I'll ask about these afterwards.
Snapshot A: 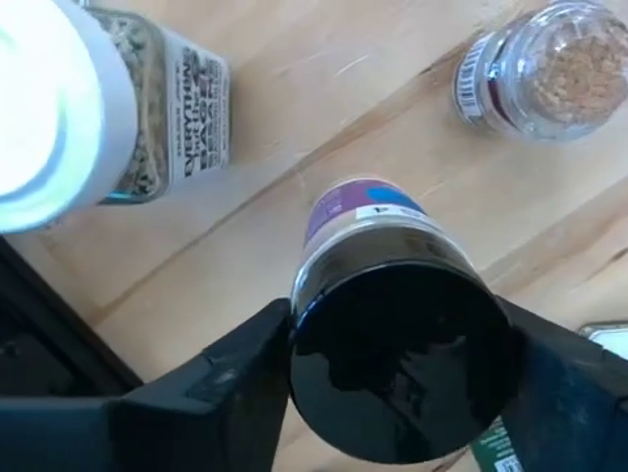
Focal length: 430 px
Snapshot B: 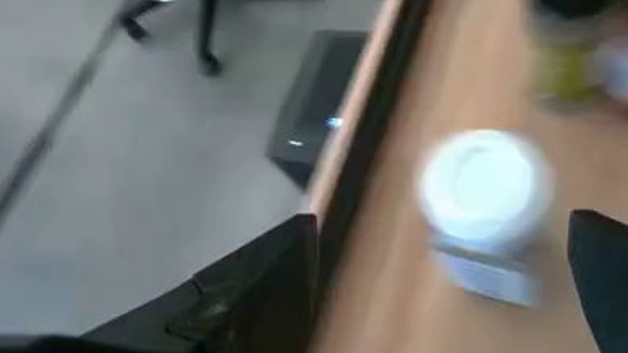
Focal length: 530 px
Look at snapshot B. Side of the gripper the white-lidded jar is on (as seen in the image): right
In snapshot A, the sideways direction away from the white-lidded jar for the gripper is right.
